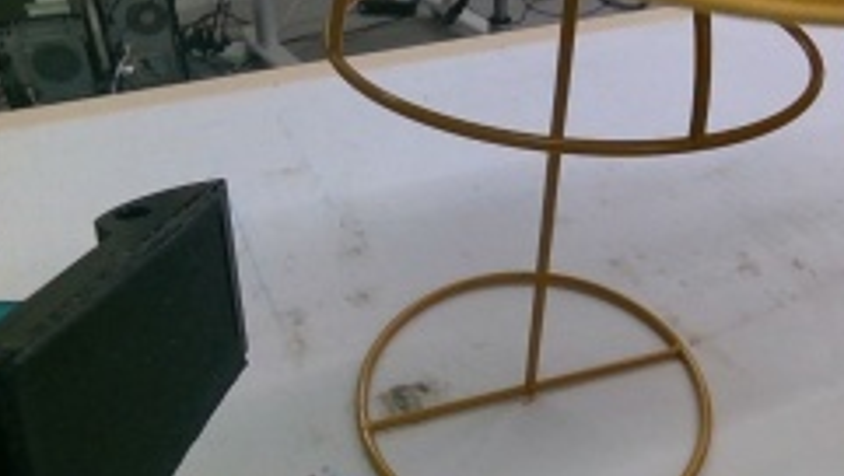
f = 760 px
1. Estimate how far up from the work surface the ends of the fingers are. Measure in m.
0.208
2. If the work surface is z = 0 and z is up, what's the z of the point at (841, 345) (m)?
0.000
